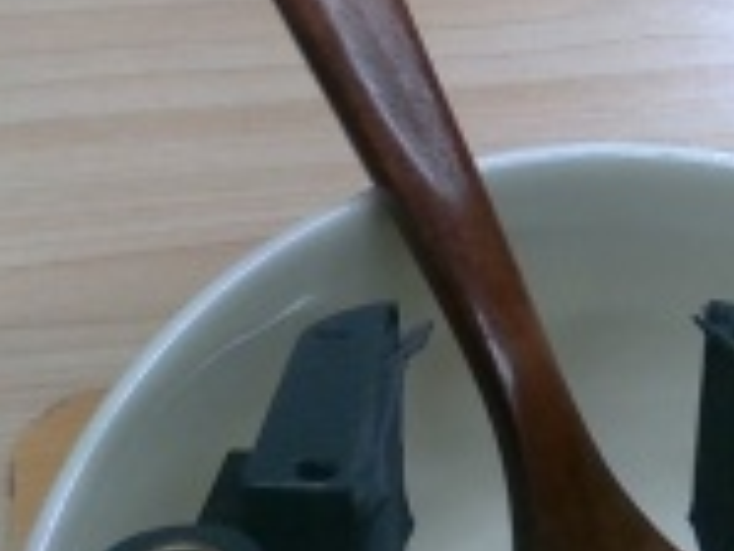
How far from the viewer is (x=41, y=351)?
7.27 inches

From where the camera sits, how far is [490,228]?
0.316ft

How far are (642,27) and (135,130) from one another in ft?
0.377

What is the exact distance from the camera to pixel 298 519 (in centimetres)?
7.3

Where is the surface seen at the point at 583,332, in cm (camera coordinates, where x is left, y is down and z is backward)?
(-2.8, 0.7, -13.3)

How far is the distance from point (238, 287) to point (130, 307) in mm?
89

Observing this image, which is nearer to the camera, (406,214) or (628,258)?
(406,214)

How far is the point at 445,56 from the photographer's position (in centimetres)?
23.4

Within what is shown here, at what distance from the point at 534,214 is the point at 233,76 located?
0.126 m

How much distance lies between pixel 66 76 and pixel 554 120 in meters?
0.100

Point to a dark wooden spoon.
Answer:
[509, 391]

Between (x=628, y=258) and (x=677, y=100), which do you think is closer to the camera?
(x=628, y=258)

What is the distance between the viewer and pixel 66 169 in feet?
0.688

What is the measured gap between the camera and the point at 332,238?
3.67 inches

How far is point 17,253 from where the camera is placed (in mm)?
197

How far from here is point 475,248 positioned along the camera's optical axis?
0.314 feet

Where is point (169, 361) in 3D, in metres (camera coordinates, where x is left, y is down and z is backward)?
(0.018, 0.008, -0.102)
